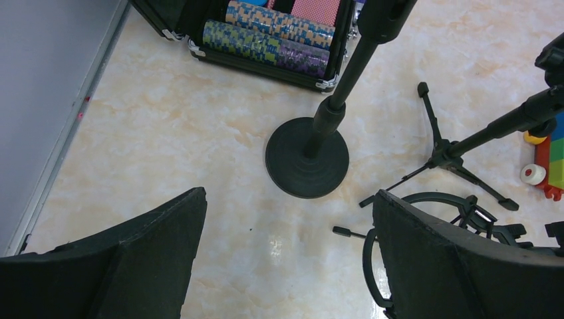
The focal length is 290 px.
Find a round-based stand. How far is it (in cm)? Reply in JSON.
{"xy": [308, 177], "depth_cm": 36.0}
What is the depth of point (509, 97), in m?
0.446
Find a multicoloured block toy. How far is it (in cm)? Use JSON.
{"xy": [543, 173], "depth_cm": 37.9}
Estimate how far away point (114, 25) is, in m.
0.429
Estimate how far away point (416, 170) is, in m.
0.374
